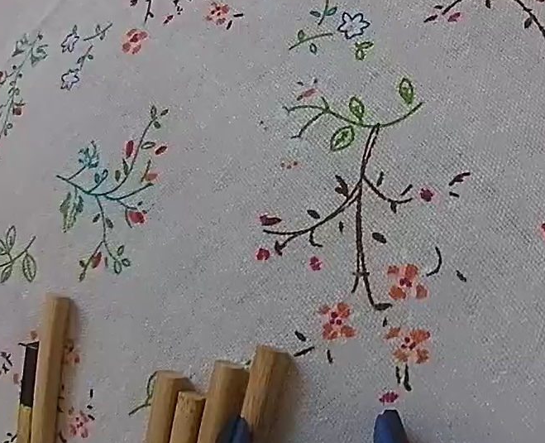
The z-distance from the camera to the spot at (155,397) is 0.135 metres.
The spot at (52,175) lies at roughly 0.169 metres from the camera.
From the lens, the spot at (78,386) is about 0.149 metres away.
The spot at (154,315) and the spot at (461,214) sit about 0.089 metres from each other.
The straight-line distance between the spot at (155,397) and the spot at (148,167) is 0.069 metres.
Relative to the camera, the spot at (461,214) sits at a depth of 0.120 metres.
Of the spot at (29,260) and the spot at (154,315), the shallower in depth is the spot at (154,315).
Along the camera's viewing axis, the spot at (148,167) is 0.154 metres out.
